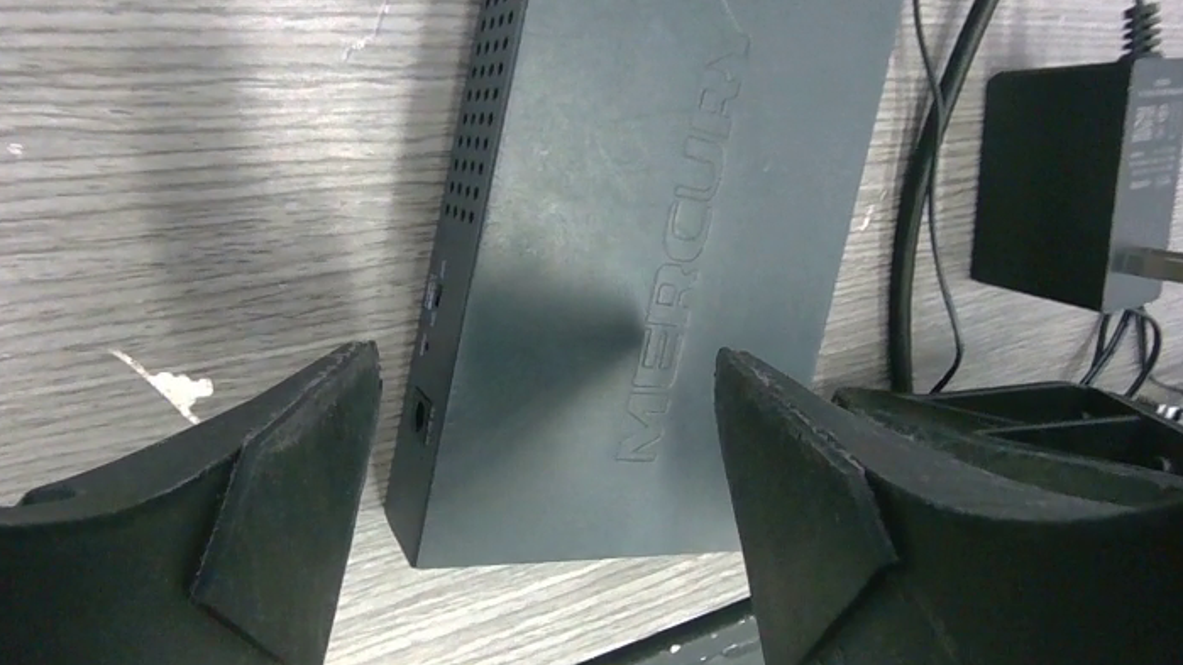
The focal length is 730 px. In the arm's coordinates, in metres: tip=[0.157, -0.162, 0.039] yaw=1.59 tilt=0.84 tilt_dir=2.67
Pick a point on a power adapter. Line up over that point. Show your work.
Power adapter: pixel (1082, 141)
Spot straight below the gripper: (538, 356)
Error right in the image ≈ 0.172 m
Error up in the image ≈ 0.046 m
Image right, in the arm's axes = (cos(yaw), sin(yaw)) = (cos(1.59), sin(1.59)) = (-0.019, 1.000)
Image up, in the arm's axes = (-sin(yaw), cos(yaw)) = (-1.000, -0.019)
Move = error right × image right + error up × image up = 0.172 × (-0.019, 1.000) + 0.046 × (-1.000, -0.019) = (-0.049, 0.171) m
New position = tip + move = (0.157, -0.162) + (-0.049, 0.171) = (0.108, 0.009) m
Length of the move = √((-0.049)² + 0.171²) = 0.178 m
Lined up before moving (within 0.02 m)? 0.178 ≥ 0.02, so no
